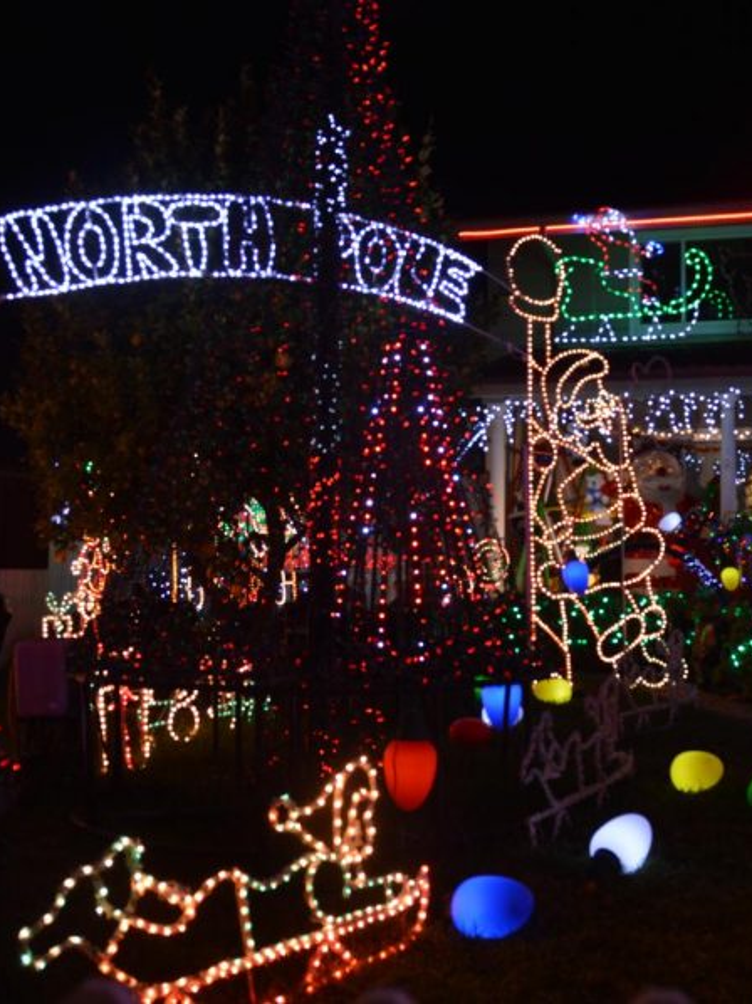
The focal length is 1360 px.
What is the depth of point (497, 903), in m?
5.777
